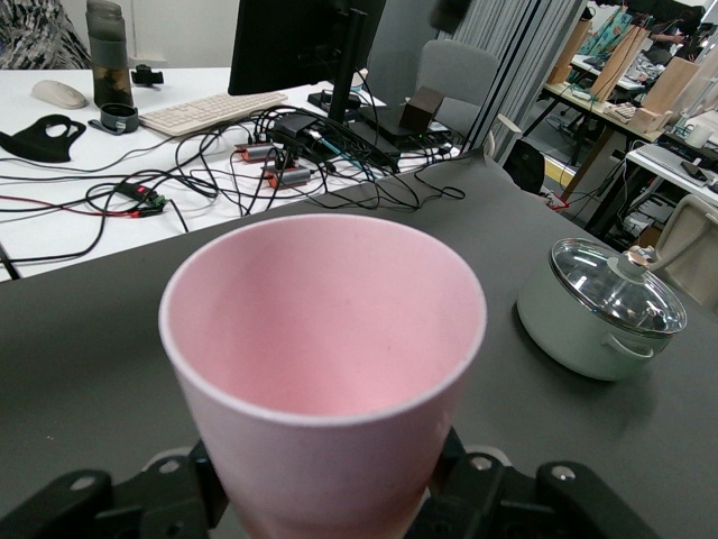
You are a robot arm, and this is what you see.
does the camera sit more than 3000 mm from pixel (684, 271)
No.

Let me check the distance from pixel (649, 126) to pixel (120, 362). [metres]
2.510 m.

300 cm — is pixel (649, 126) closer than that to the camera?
Yes.

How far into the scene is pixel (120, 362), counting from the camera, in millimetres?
540 mm.

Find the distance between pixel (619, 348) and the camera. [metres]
0.646 m.

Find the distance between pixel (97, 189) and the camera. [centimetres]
77.3 cm.

